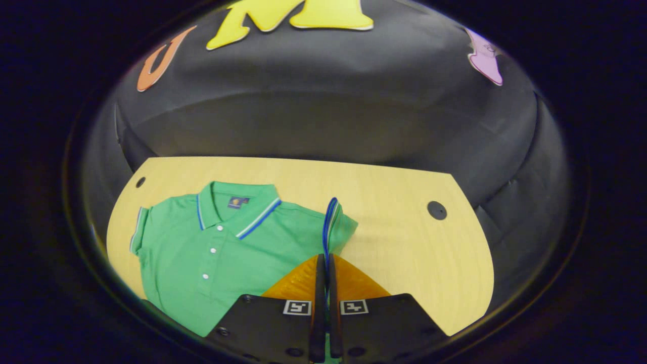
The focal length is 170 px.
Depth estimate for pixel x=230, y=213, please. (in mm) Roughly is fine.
256
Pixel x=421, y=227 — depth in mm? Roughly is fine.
256
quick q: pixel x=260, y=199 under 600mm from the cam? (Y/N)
Y
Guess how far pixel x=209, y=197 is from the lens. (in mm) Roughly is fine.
260
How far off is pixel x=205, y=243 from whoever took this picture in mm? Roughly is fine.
198
